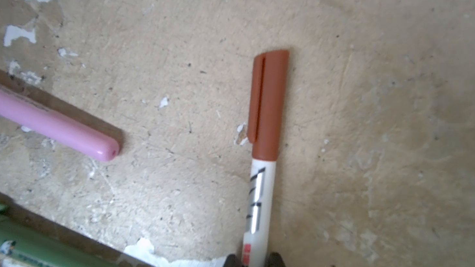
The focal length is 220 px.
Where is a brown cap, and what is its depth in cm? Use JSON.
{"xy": [268, 102], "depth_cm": 8.7}
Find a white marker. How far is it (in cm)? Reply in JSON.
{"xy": [256, 213], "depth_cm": 8.8}
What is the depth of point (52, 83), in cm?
10.1
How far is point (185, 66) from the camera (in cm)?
9.7
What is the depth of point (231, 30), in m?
0.10
